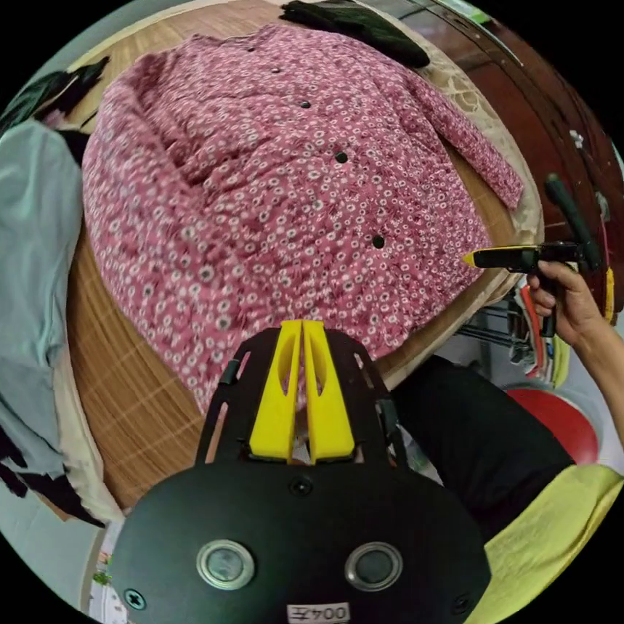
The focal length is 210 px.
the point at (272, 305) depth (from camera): 24.5cm
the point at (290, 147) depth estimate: 21.9cm
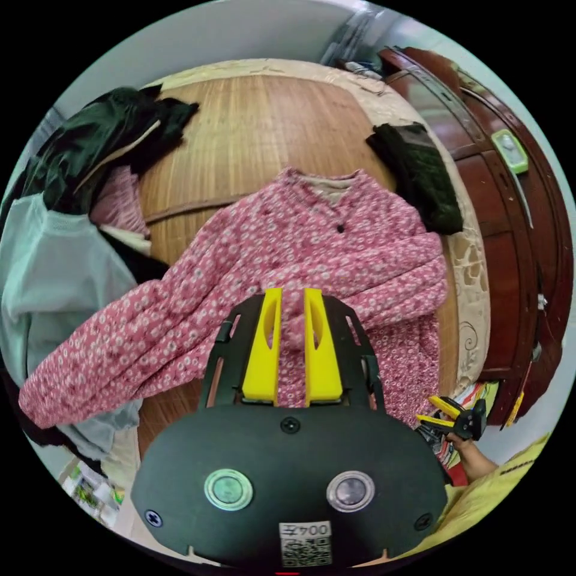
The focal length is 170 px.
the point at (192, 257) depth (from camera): 23.1cm
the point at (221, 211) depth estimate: 24.1cm
